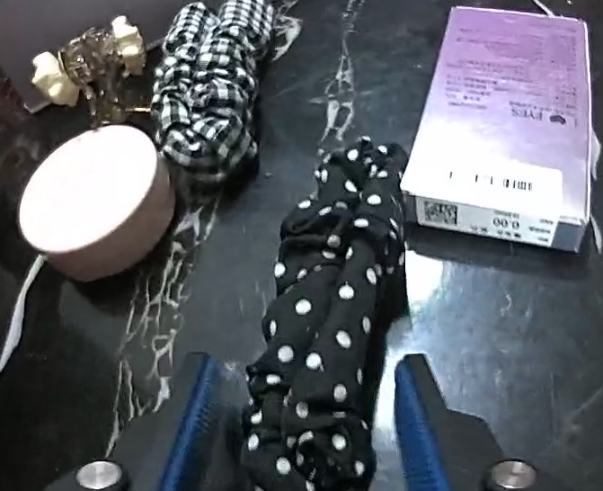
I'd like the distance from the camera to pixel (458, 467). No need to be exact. The depth is 0.08 meters.
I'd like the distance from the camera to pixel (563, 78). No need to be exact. The depth is 0.15 meters.
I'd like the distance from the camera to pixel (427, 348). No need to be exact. The depth is 0.13 meters.
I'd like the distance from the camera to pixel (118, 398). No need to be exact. The depth is 0.14 meters.
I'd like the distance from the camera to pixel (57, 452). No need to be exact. The depth is 0.14 meters.
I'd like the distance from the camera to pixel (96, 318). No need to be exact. The depth is 0.16 meters.
